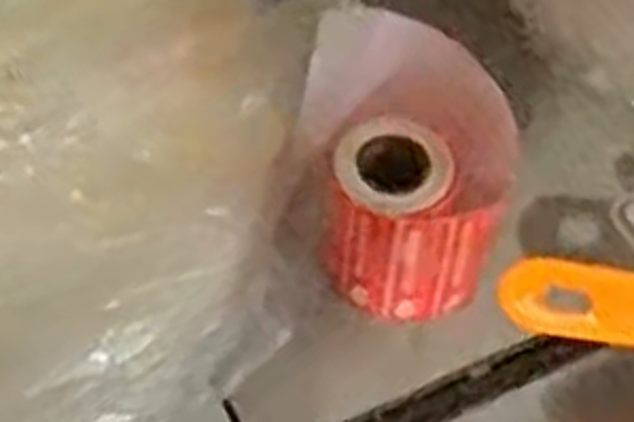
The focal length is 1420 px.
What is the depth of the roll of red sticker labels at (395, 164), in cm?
64.1
